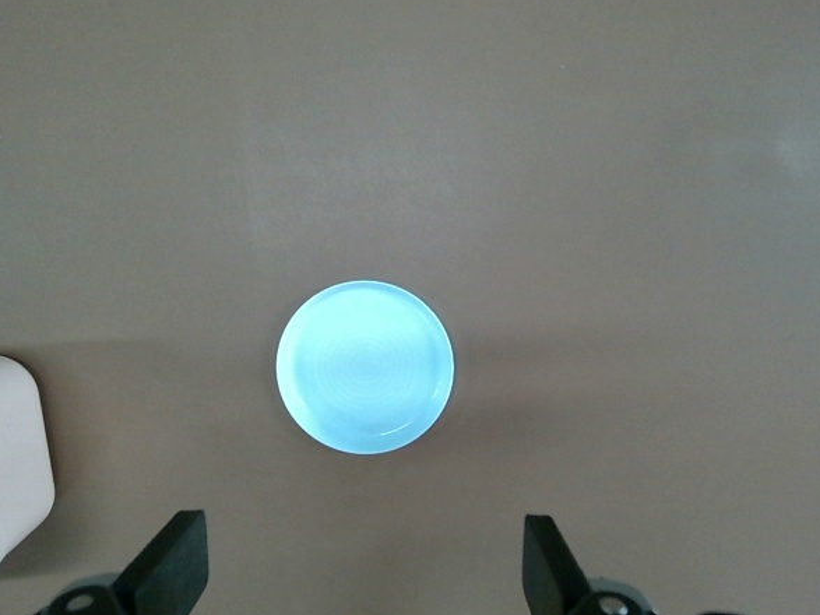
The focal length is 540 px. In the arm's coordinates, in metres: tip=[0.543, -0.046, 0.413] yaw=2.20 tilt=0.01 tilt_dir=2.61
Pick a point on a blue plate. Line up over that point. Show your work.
Blue plate: pixel (363, 364)
Spot straight below the gripper: (389, 342)
Gap right in the image ≈ -0.027 m
Gap up in the image ≈ -0.022 m
Image right, in the arm's axes = (cos(yaw), sin(yaw)) = (cos(2.20), sin(2.20)) = (-0.589, 0.808)
Image up, in the arm's axes = (-sin(yaw), cos(yaw)) = (-0.808, -0.589)
Move = gap right × image right + gap up × image up = -0.027 × (-0.589, 0.808) + (-0.022) × (-0.808, -0.589) = (0.034, -0.009) m
Goal = tip + move = (0.543, -0.046) + (0.034, -0.009) = (0.577, -0.055) m
Length of the move = √(0.034² + (-0.009)²) = 0.035 m
Lined up before moving (within 0.02 m)? 0.035 ≥ 0.02, so no
